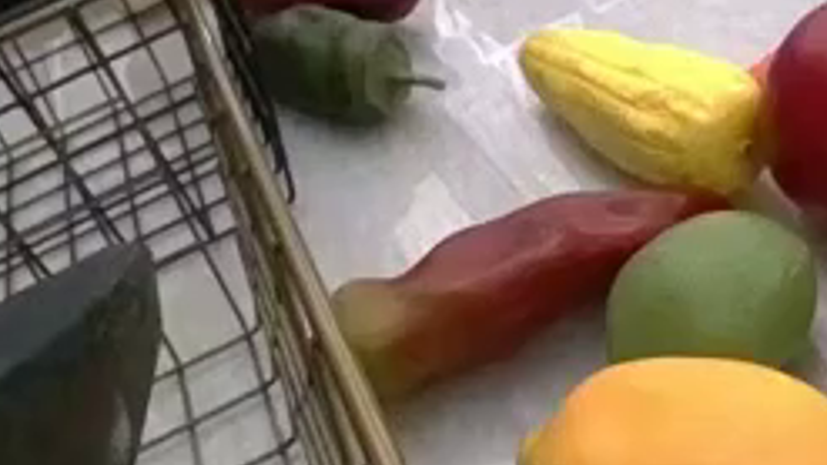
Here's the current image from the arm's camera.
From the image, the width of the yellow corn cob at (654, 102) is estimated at 4.3 cm.
